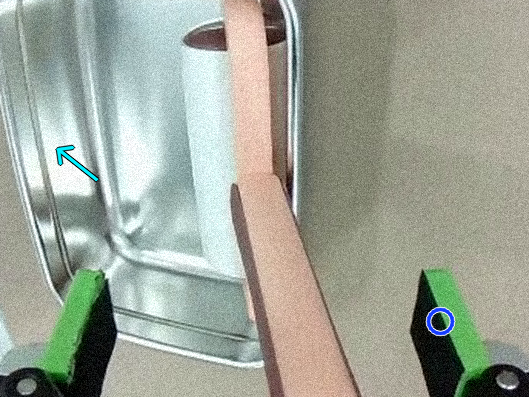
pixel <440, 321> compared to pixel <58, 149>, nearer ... pixel <440, 321>
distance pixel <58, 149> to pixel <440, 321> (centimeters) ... 20.0
